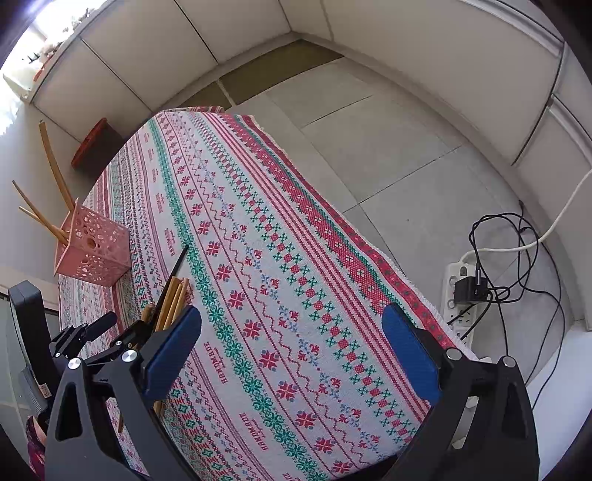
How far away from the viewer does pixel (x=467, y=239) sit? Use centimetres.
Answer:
36.5
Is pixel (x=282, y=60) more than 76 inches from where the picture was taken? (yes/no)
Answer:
No
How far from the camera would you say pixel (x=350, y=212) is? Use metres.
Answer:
0.465
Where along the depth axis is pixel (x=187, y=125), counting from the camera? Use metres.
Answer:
0.322
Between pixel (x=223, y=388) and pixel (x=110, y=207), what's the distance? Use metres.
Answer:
0.383
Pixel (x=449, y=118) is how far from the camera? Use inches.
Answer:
17.2
